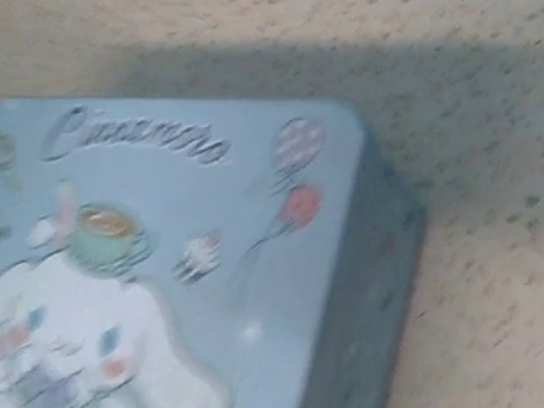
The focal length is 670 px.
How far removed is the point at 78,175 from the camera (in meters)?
0.230

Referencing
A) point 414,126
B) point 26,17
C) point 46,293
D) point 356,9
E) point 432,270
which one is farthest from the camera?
point 26,17

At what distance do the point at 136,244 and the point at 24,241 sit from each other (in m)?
0.051

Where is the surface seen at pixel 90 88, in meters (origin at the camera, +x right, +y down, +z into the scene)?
(-0.100, -0.063, 0.364)

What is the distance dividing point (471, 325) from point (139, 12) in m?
0.247

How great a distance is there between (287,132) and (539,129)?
0.332 ft

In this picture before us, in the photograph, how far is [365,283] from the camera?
19.9cm

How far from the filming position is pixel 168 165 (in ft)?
0.699

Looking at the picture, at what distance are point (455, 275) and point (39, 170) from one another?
0.154 m

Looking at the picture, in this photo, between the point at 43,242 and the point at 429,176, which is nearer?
the point at 43,242

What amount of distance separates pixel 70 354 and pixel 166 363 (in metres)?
0.038

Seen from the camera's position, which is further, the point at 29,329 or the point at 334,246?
the point at 29,329

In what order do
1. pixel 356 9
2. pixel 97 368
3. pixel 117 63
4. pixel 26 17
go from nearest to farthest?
1. pixel 97 368
2. pixel 356 9
3. pixel 117 63
4. pixel 26 17

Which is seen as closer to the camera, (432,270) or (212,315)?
(212,315)

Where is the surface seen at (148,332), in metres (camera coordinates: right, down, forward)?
(-0.037, 0.038, 0.194)

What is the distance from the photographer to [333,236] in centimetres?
17.8

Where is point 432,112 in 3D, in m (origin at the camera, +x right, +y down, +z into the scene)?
(0.062, -0.035, 0.263)

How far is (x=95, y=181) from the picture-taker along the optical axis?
22.5cm

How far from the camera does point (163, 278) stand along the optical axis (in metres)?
0.198

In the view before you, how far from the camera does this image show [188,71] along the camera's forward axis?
1.090ft

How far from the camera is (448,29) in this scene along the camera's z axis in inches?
10.75

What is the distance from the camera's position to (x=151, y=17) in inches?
14.21

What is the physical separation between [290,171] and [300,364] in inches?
2.16
